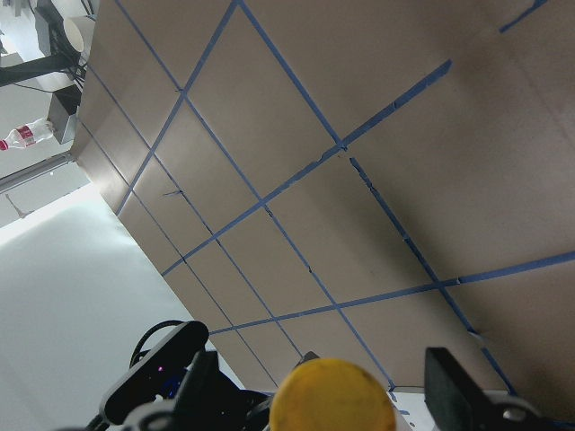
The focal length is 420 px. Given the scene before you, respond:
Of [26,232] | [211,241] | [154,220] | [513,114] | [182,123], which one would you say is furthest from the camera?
[26,232]

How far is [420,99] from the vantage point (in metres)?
0.458

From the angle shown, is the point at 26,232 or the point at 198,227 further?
the point at 26,232

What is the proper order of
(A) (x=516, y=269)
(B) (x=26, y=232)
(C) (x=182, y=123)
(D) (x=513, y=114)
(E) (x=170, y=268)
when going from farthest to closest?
1. (B) (x=26, y=232)
2. (E) (x=170, y=268)
3. (C) (x=182, y=123)
4. (A) (x=516, y=269)
5. (D) (x=513, y=114)

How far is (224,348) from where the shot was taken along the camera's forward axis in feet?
4.316

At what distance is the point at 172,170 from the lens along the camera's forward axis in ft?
3.015

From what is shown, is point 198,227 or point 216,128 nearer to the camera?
point 216,128

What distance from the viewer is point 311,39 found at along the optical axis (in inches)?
20.09

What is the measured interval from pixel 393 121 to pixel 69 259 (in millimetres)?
2115

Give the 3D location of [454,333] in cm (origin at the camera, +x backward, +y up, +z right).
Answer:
(-61.4, -17.9, 23.9)

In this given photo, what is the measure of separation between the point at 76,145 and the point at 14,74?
259mm

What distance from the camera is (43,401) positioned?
6.076ft

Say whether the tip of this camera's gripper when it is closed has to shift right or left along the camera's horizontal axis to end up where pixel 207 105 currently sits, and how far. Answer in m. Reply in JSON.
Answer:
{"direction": "left", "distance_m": 0.156}

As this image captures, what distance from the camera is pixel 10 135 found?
1.223m

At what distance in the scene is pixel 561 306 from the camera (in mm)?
476

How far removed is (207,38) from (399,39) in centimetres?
31.9

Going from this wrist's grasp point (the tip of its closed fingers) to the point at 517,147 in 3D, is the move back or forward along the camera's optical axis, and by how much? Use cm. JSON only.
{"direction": "forward", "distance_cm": 25.9}

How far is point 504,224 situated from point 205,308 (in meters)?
0.960

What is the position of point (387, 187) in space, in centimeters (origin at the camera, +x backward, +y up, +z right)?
(-55.2, 3.4, 12.6)

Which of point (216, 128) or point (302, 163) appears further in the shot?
point (216, 128)

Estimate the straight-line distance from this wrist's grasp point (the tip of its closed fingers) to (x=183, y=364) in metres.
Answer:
0.170

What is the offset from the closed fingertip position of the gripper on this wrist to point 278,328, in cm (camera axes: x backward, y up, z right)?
(-82.4, -21.3, -4.3)

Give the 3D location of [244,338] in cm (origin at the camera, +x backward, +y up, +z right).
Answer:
(-115.9, -35.2, -13.3)

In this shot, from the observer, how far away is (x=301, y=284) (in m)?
0.816

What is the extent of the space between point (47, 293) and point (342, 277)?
6.152 feet

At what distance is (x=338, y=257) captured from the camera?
698 mm

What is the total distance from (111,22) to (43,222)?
68.53 inches
